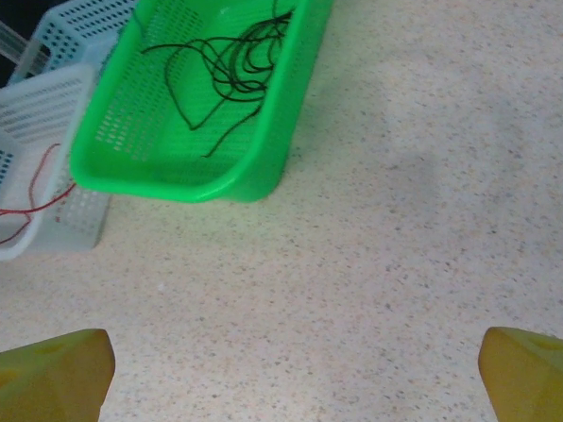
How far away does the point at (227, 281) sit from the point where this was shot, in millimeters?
383
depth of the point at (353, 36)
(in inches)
17.0
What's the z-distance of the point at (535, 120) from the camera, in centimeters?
30.5
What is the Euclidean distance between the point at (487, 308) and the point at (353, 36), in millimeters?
329
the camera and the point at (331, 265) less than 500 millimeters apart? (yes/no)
yes
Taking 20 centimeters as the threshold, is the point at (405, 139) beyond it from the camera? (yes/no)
yes
